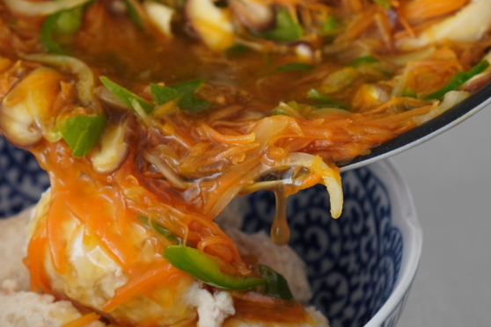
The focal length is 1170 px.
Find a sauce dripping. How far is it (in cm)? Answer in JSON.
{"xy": [280, 218], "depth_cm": 34.6}
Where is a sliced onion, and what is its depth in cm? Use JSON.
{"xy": [30, 4], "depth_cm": 40.4}
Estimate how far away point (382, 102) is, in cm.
35.7
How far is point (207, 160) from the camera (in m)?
0.34
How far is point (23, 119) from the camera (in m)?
0.34
